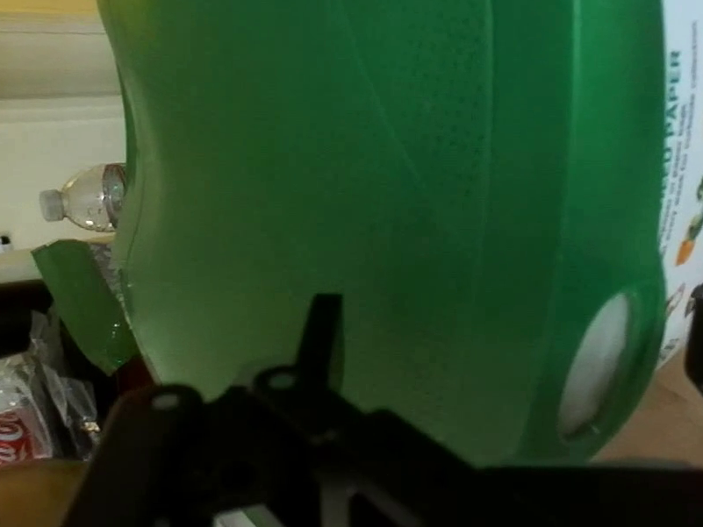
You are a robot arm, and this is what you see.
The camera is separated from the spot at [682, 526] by 8 centimetres.
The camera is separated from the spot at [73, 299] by 54 centimetres.
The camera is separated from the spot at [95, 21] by 179 centimetres.
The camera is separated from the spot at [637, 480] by 9 centimetres.
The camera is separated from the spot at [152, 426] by 10 centimetres.
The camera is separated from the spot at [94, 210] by 61 centimetres.
